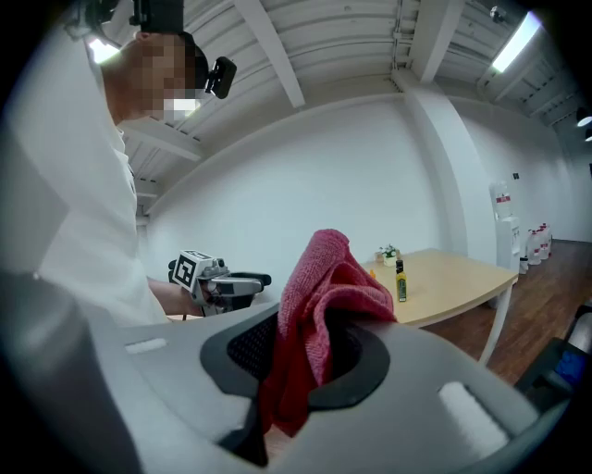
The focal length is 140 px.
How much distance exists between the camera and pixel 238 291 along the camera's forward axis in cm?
23.5

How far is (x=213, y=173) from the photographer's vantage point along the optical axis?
1880mm

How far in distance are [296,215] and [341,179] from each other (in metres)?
0.624

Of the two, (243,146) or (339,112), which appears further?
(243,146)

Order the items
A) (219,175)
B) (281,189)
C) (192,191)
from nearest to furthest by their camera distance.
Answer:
(281,189) < (219,175) < (192,191)

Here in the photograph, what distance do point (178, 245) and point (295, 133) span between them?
9.318 feet

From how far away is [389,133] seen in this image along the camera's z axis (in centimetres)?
118.4

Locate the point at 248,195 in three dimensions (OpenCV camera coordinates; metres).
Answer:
(-0.634, -0.500, 1.706)

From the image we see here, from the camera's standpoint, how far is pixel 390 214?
1253mm

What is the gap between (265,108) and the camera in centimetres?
145.4

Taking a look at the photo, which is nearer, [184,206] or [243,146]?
[243,146]

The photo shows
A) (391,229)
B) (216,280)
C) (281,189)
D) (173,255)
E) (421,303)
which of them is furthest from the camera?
(173,255)

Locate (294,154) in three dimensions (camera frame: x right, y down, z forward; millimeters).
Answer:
(-36, -945, 1506)

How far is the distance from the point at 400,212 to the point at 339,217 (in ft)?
2.092

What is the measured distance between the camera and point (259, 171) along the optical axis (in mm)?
1645

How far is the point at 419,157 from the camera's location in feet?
3.640

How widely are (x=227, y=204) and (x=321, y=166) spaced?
134.6 cm

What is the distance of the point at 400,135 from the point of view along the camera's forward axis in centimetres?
115.1

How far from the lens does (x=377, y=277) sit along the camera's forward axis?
898 mm

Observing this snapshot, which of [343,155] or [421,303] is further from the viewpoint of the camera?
[343,155]

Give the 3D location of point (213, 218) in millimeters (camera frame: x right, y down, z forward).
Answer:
(-1268, -251, 1905)

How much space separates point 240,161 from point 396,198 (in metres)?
1.977

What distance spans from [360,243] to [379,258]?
0.248m
